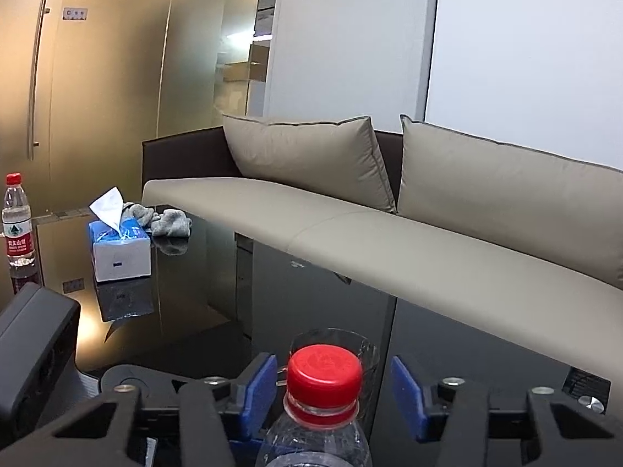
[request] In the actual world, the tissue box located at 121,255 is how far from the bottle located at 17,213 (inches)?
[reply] Approx. 10.5 inches.
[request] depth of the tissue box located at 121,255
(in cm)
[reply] Approx. 64.1 centimeters.
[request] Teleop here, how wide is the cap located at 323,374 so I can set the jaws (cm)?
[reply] Approx. 2.6 centimeters.
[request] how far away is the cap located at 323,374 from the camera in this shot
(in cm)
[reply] Approx. 13.8 centimeters.
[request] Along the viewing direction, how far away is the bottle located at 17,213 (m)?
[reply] Approx. 0.617 meters.
